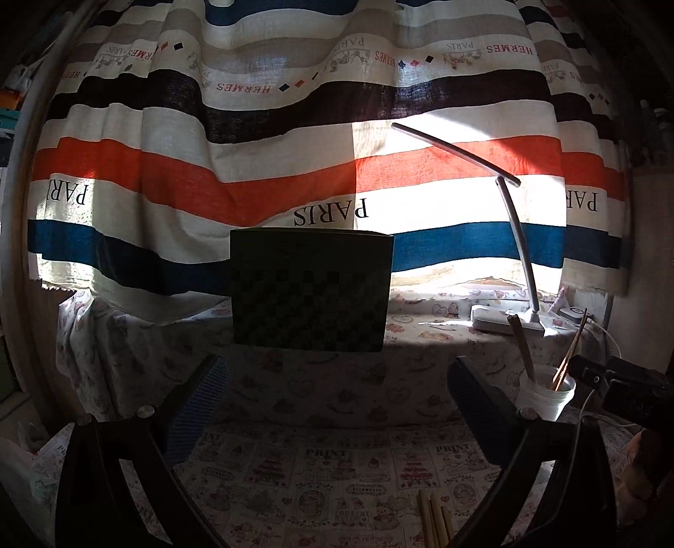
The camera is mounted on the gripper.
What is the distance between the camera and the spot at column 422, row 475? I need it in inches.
Approx. 9.1 inches.

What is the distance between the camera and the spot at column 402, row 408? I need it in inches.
Approx. 13.0 inches.

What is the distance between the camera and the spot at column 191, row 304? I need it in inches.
Approx. 13.3 inches.

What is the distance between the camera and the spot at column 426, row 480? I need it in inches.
Approx. 8.8 inches.

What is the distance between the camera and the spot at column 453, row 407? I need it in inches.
Approx. 13.2 inches.

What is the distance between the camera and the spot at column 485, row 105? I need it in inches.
Approx. 12.0 inches.

